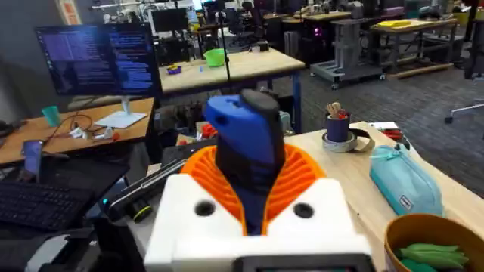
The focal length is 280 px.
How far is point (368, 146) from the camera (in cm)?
82.8
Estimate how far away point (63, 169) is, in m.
0.906
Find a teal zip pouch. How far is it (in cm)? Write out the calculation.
Location: (404, 185)
Opposite edges: (385, 199), (425, 171)
Span in pixels = √((425 - 385)² + (199 - 171)²) = 49 px
Real span ≈ 10.3 cm
Distance from the camera = focal length × real span / span in pixels = 280 × 10.3 / 49 = 58.9 cm
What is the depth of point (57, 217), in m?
0.651
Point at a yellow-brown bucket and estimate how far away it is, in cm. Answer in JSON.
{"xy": [423, 222], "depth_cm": 46.6}
